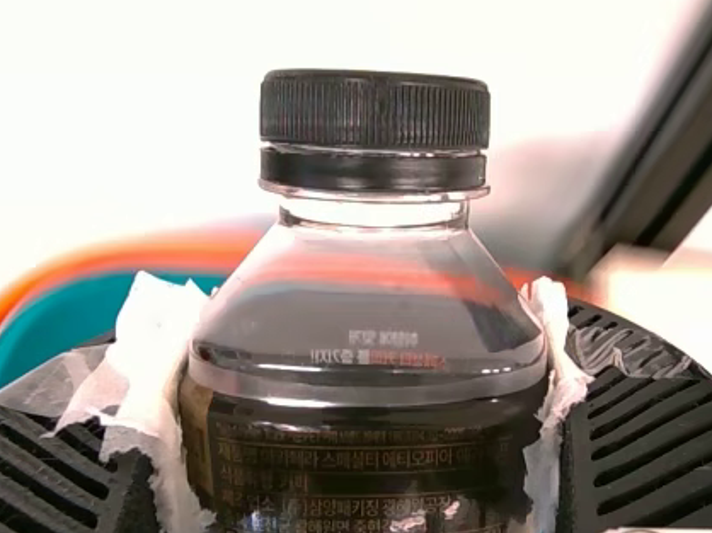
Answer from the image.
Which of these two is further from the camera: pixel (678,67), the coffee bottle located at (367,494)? pixel (678,67)
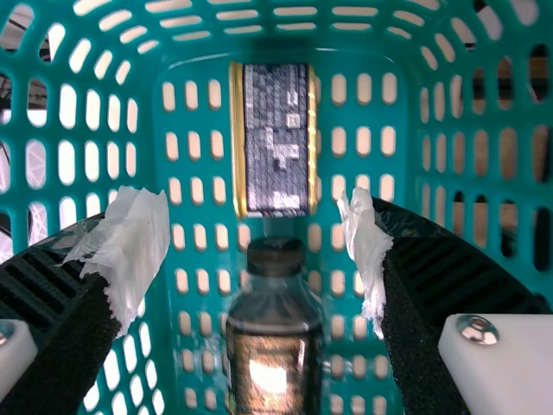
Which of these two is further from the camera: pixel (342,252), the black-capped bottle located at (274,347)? pixel (342,252)
